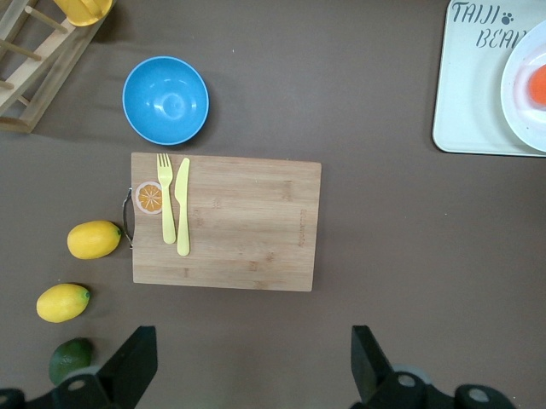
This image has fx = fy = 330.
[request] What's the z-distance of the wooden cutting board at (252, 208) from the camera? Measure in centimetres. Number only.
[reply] 58.7
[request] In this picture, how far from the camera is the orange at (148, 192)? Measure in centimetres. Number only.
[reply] 57.6
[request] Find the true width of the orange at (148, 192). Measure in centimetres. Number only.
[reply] 4.5
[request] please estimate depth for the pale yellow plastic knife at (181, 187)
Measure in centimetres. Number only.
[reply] 57.6
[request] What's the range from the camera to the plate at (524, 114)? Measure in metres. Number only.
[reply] 0.581
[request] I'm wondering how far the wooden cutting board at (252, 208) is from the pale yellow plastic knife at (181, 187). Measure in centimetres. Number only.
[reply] 13.0
